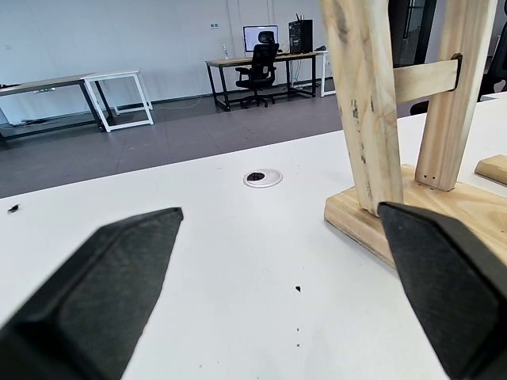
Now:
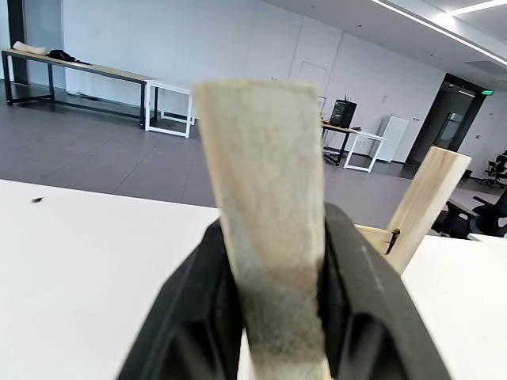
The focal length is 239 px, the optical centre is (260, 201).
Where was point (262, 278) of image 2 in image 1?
moved
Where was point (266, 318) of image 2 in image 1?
moved
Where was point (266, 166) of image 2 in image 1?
moved
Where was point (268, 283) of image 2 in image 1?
moved
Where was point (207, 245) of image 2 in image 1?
on the gripper
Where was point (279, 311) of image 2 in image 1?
moved
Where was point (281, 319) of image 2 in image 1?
moved
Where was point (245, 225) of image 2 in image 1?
moved
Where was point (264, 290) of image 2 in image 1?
moved
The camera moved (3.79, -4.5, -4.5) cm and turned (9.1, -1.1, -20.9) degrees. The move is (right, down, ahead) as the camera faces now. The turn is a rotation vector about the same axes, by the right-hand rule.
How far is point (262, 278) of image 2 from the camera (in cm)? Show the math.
Match in image 1: it moved, so can't triangulate
Depth ≈ 6.2 cm
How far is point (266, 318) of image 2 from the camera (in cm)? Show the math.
Match in image 1: it moved, so can't triangulate
Depth ≈ 6.5 cm
